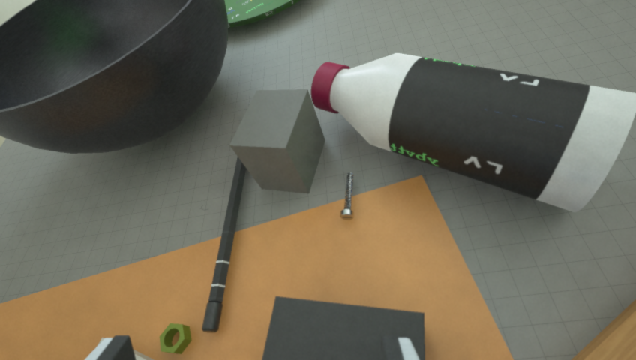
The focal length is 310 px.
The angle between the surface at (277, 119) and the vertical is 90°.
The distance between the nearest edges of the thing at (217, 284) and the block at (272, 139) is 1.1 cm.
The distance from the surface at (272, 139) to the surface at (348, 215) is 5.7 cm.
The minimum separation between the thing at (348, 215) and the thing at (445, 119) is 2.0 cm.
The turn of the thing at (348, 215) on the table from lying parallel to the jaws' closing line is 83°.
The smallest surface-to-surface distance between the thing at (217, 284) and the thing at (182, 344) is 0.9 cm.
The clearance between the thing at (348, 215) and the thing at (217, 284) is 6.3 cm.
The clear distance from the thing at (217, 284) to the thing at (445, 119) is 5.4 cm.
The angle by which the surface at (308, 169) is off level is 90°.
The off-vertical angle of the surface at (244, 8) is 90°.
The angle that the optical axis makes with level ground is 53°.
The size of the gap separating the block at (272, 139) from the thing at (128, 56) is 4.5 cm.
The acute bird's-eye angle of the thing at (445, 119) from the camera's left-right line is 34°.
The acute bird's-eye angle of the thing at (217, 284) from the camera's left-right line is 89°.
